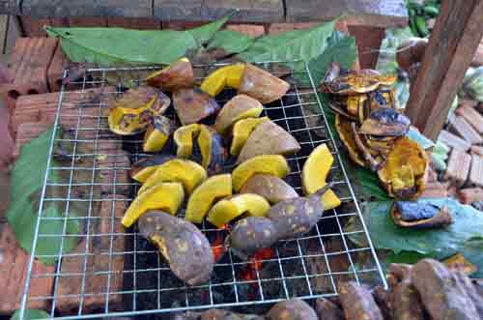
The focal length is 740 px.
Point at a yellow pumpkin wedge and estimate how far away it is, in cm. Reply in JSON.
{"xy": [177, 175], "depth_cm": 119.7}
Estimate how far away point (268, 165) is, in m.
1.224
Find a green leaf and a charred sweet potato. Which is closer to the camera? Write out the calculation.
Green leaf: pixel (290, 44), depth ≈ 151.4 cm
Charred sweet potato: pixel (180, 246), depth ≈ 108.0 cm
Comparison: 108.0 < 151.4
Closer to the camera: charred sweet potato
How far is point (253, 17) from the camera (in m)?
1.607
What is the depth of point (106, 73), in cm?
142.1
